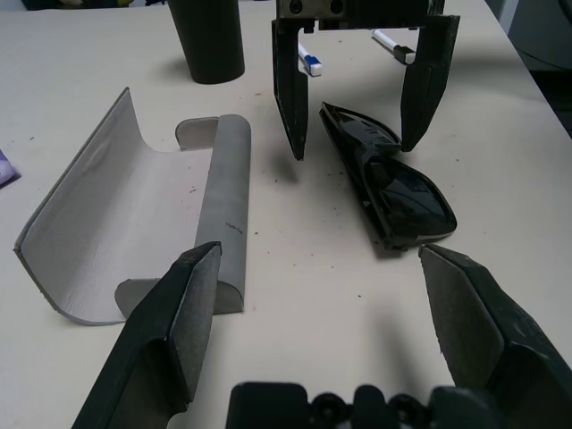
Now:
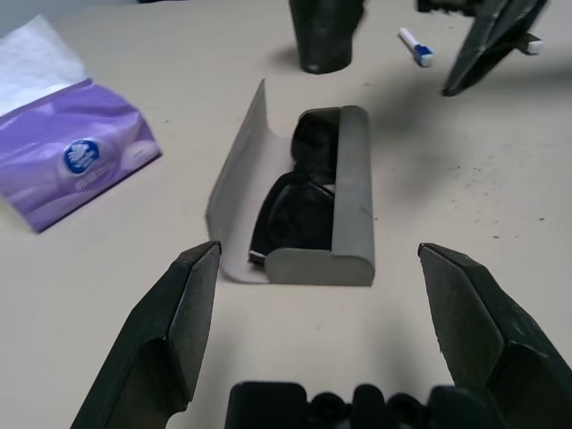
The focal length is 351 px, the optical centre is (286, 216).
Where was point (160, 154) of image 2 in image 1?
[16, 176]
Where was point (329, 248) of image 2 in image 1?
hidden
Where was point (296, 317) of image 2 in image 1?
hidden
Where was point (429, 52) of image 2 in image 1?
[318, 62]
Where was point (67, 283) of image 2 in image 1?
out of view
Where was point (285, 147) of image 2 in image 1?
[164, 161]
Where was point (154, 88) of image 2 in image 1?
[22, 102]
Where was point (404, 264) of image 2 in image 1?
[281, 281]
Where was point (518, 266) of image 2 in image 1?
[395, 272]
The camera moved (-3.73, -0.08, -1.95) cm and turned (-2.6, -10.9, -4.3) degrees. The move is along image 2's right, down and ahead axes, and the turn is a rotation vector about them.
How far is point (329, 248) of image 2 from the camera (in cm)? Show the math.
Match in image 1: hidden, so can't triangulate
Estimated depth: about 18.6 cm
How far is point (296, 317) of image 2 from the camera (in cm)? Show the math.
Match in image 1: hidden, so can't triangulate
Estimated depth: about 18.3 cm
